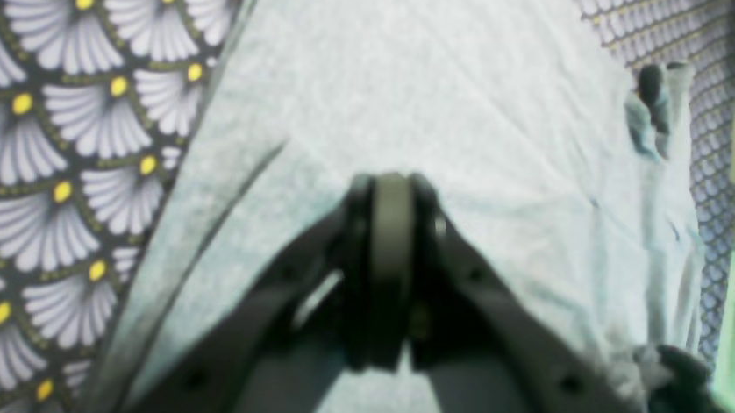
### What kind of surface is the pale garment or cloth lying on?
A patterned fabric

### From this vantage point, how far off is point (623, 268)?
Approx. 0.448 m.

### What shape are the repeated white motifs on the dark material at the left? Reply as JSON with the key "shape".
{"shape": "fan"}

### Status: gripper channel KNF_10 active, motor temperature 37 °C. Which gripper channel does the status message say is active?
KNF_10

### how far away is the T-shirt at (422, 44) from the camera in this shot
Approx. 0.264 m.

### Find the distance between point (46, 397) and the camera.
Approx. 0.148 m.

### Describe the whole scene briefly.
A pale, bluish-grey piece of fabric with folds and creases is spread over patterned material. A dark, blurry gripper reaches in from the bottom centre, in front of the fabric. Another dark object is partly visible at the lower right.

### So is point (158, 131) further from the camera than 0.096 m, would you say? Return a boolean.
True

